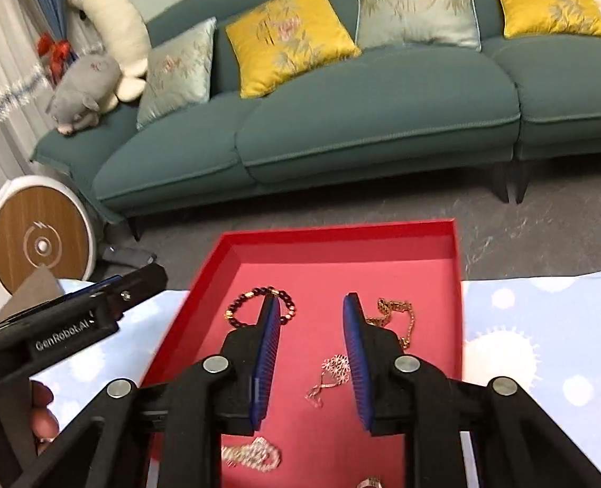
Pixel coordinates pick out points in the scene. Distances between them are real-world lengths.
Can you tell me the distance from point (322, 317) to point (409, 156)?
531 millimetres

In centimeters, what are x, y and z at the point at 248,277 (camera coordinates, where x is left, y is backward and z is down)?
(5.7, -35.6, 3.7)

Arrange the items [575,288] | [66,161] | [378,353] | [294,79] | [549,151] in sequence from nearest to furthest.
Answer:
[378,353]
[575,288]
[549,151]
[294,79]
[66,161]

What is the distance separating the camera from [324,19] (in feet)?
2.988

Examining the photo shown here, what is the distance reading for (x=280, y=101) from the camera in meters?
0.832

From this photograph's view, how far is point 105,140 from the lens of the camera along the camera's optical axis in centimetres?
113.6

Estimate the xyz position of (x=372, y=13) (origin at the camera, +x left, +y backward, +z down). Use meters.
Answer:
(-0.234, -0.848, -0.745)

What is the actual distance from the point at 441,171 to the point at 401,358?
1041 millimetres

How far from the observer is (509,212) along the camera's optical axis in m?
0.764

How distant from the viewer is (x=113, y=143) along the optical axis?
1164 millimetres

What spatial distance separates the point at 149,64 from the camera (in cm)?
120.8

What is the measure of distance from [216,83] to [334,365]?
1252 millimetres

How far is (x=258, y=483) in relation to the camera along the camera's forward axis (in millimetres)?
191

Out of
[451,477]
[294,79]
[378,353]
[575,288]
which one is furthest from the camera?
[294,79]

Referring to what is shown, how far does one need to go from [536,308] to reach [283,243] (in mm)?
247

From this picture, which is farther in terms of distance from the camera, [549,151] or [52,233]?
[52,233]

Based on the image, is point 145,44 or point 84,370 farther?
point 145,44

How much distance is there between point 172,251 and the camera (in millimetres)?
1198

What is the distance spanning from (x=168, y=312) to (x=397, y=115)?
58.8 centimetres

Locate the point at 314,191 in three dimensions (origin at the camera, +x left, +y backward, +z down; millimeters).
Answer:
(-49, -1152, -186)

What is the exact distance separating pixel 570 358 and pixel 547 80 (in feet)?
2.178

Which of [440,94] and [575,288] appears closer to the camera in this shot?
[575,288]

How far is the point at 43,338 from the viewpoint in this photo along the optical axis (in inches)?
3.80
